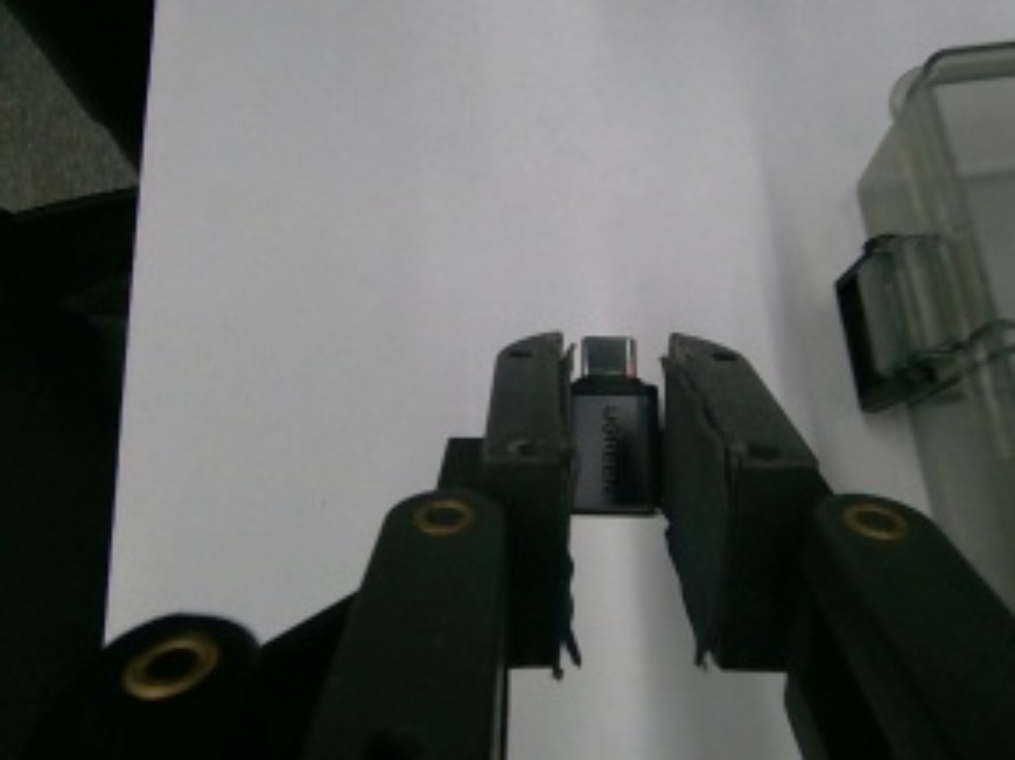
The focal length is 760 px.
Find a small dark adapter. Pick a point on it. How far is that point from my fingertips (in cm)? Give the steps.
Where the fingertips would meet: at (598, 383), depth ≈ 11.2 cm
Small dark adapter: at (614, 401), depth ≈ 9.1 cm
Ahead = object depth − fingertip depth = 9.1 − 11.2 = -2.1 cm
Right of the fingertips ≈ 0.0 cm
Down from the fingertips ≈ 0.1 cm
Total distance = √(ahead² + right² + down²) = √((-2.1)² + 0.0² + 0.1²) = 2.1 cm
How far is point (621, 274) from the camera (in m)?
0.165
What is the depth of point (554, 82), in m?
0.180
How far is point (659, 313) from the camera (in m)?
0.161
